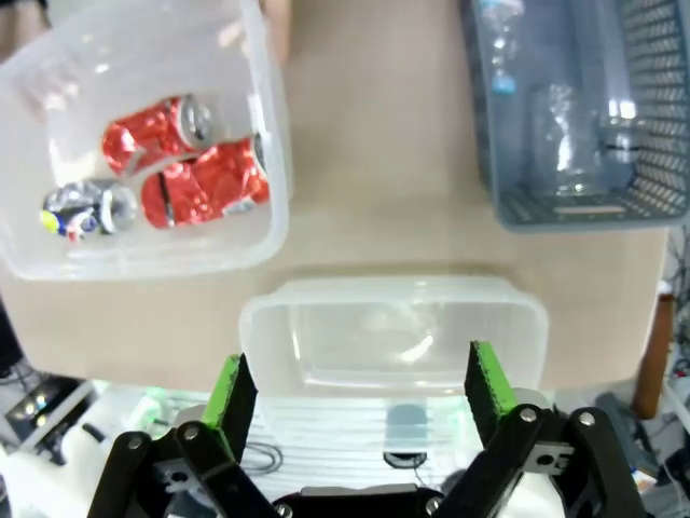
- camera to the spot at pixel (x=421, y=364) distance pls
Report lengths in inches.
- 19.3 in.
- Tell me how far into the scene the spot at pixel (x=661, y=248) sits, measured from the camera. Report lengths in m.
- 0.373 m.
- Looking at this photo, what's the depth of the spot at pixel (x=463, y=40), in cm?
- 32.9 cm.
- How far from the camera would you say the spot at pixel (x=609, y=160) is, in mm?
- 346 mm.
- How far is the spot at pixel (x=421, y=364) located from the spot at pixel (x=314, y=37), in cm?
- 40.6 cm.
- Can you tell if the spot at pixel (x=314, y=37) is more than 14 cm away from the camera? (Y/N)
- Y.
